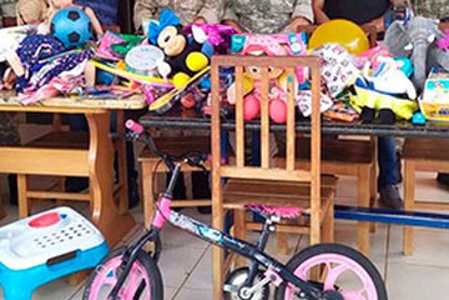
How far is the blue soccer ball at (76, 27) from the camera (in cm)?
254.9
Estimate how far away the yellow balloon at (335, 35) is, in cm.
250.6
